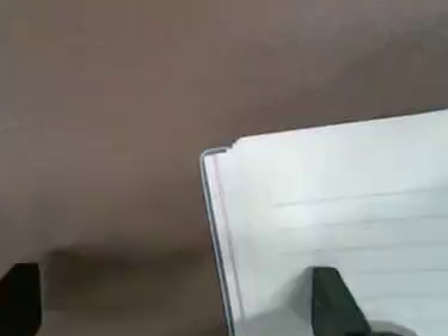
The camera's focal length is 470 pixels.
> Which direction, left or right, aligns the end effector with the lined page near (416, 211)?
right
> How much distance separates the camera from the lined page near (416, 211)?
~0.141 metres
